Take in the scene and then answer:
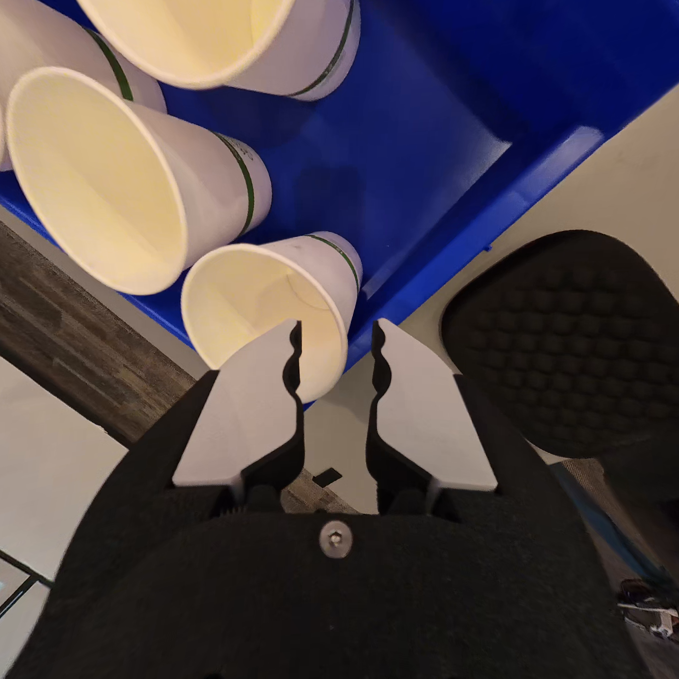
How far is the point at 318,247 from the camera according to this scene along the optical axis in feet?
0.529

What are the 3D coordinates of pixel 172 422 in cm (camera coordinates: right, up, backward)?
(-4.4, -2.2, -7.5)

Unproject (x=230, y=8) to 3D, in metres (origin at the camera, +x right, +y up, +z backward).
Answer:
(-0.043, 0.130, -0.112)

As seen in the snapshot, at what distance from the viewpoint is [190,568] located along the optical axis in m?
0.045

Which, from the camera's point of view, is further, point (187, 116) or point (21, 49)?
point (187, 116)

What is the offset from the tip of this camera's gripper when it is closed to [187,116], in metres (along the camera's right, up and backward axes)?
(-0.107, 0.151, -0.058)

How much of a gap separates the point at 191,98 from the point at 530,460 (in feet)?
0.902

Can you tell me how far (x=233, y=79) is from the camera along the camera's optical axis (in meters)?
0.095

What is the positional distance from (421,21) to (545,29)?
0.265ft

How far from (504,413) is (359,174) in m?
0.215

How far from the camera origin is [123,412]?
1913 millimetres

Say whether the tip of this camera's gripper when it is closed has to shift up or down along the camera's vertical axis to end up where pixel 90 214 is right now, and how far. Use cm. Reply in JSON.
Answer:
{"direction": "up", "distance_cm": 5.7}

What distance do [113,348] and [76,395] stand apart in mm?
781

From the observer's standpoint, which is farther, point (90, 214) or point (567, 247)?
point (567, 247)

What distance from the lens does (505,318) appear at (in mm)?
197

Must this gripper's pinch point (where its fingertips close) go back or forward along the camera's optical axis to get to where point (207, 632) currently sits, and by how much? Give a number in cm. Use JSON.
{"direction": "back", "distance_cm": 10.5}

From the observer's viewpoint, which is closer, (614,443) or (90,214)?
(90,214)

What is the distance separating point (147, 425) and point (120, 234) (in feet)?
7.277

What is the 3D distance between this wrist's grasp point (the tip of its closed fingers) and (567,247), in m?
0.147

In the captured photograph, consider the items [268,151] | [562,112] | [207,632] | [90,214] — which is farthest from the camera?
[268,151]

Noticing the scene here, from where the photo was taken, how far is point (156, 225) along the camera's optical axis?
0.139 m

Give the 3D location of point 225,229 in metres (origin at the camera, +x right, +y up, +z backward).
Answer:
(-0.066, 0.063, -0.164)

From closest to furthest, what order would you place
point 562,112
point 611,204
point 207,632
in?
point 207,632, point 562,112, point 611,204

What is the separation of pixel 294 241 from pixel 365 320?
7.2cm

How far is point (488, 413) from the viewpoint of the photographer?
0.262ft

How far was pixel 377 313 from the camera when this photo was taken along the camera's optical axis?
0.617 ft

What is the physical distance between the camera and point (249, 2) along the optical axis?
0.366 feet
